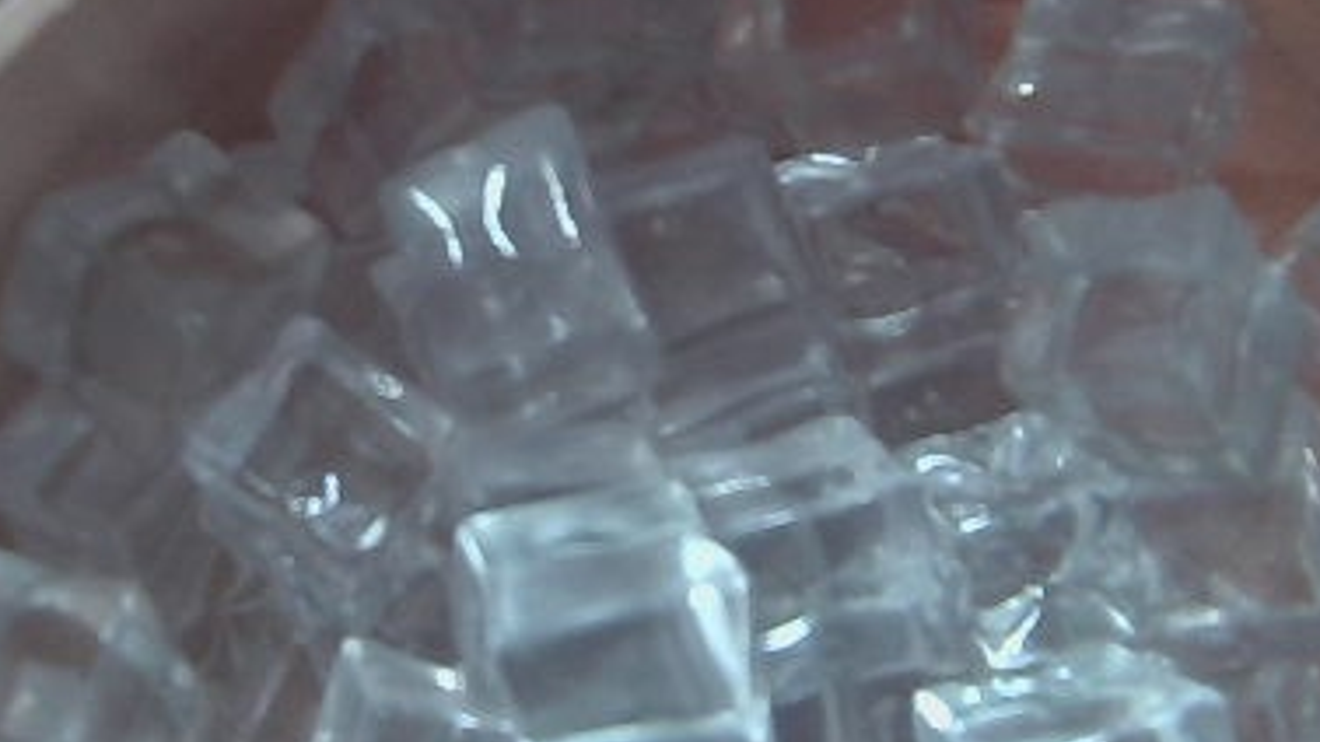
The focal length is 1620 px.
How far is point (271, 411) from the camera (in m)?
0.166
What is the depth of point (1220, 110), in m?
0.175
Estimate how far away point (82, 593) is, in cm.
16.9
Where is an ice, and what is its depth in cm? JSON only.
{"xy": [1115, 89], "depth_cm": 17.4}
